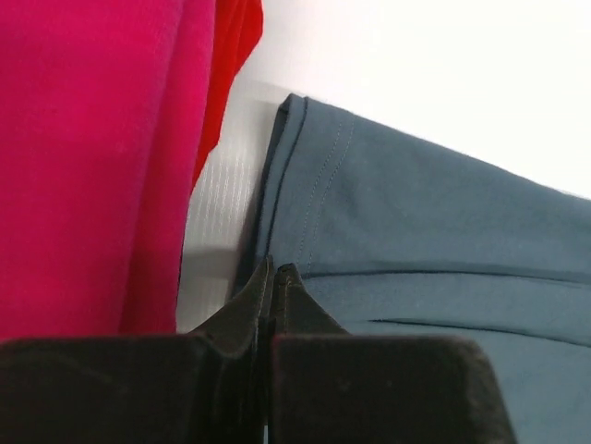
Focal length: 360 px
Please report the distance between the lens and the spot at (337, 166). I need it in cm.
16.6 centimetres.

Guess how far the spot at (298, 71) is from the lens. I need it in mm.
173 millimetres.

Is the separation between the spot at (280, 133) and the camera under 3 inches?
No.

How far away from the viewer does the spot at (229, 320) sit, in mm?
86 millimetres.

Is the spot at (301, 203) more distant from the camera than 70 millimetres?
Yes.

